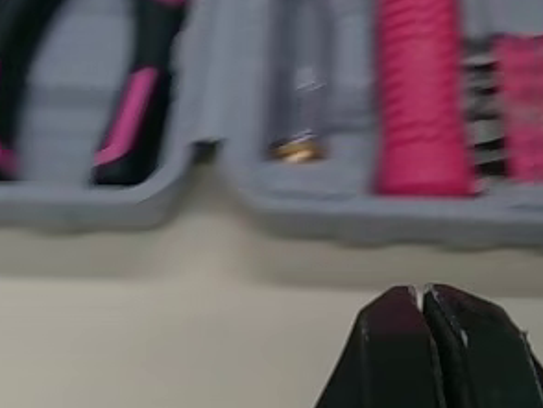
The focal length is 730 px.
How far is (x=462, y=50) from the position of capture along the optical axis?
19.8 cm

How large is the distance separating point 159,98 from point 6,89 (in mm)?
40

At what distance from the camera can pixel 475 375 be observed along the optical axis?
67 millimetres

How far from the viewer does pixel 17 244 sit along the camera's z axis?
18.2 centimetres

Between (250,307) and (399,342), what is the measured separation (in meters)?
0.100

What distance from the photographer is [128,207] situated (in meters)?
0.179

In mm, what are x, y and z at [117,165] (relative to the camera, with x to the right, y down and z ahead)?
(-37, -9, 184)

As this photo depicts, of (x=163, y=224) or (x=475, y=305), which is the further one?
(x=163, y=224)

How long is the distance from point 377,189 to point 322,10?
57 mm

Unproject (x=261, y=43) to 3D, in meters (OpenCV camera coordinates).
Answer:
(-0.002, -0.041, 0.190)

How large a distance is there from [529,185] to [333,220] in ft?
0.168

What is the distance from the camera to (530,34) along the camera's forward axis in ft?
0.637

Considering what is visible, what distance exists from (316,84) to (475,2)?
5.2 centimetres

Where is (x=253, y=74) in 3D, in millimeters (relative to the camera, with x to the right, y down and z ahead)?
(-4, -32, 186)

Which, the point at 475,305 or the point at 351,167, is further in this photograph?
the point at 351,167

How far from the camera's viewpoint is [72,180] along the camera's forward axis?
0.191 metres

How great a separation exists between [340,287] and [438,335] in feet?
0.324

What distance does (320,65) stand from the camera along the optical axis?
0.196 metres

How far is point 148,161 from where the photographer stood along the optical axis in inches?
7.42

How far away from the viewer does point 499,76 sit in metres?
0.193

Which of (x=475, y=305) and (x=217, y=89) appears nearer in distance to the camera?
(x=475, y=305)
